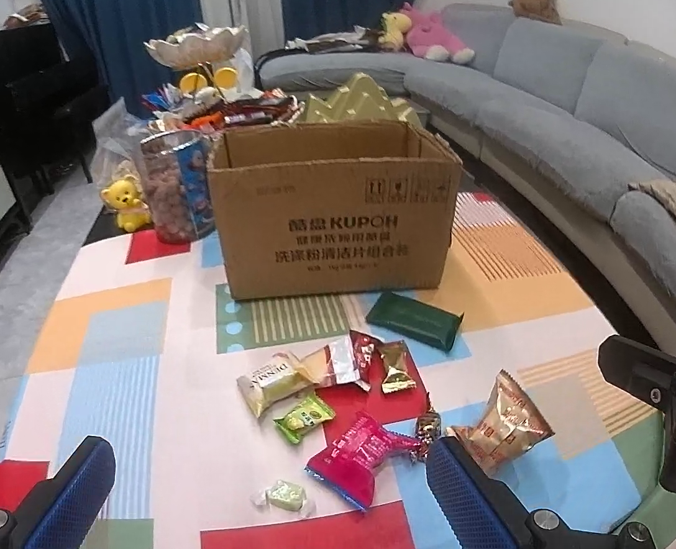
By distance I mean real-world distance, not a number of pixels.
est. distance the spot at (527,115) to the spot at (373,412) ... 122 cm.
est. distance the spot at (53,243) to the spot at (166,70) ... 157 cm.
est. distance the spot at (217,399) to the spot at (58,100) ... 210 cm.
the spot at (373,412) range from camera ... 30 cm.
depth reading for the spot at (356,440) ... 25 cm.
